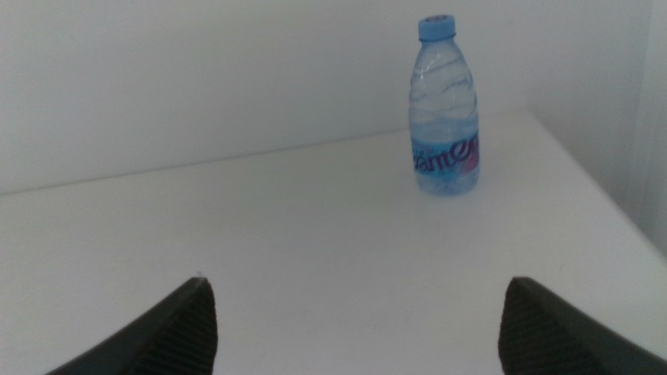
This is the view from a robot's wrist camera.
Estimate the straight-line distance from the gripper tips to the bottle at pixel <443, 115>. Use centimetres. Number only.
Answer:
34.3
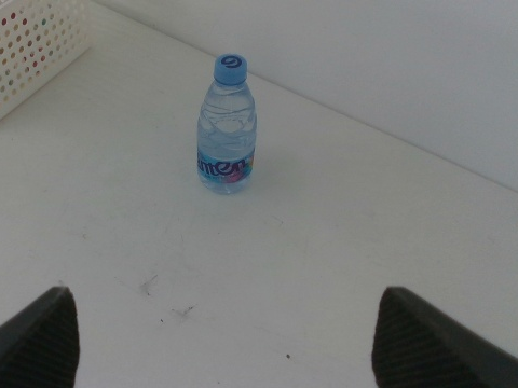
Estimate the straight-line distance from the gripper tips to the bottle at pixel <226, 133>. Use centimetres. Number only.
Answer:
38.9
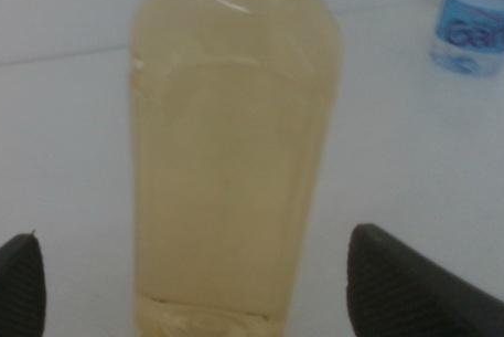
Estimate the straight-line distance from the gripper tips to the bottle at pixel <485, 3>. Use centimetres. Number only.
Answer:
40.4
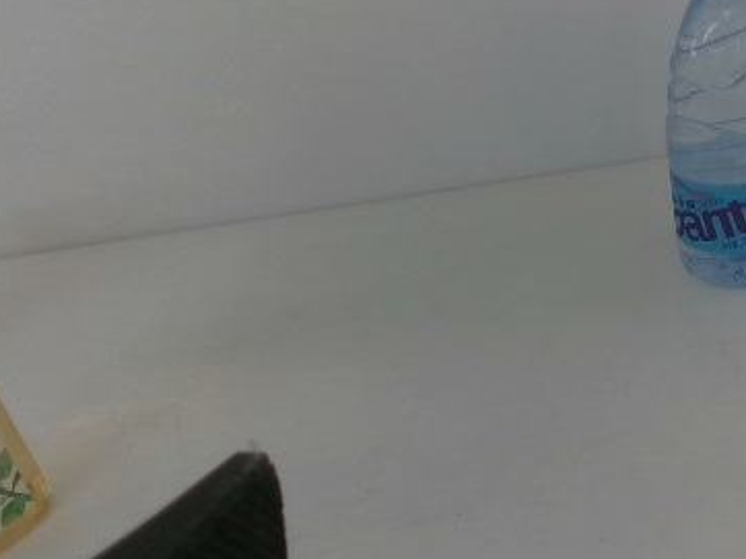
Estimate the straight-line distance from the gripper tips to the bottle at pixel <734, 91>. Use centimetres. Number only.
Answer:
34.3
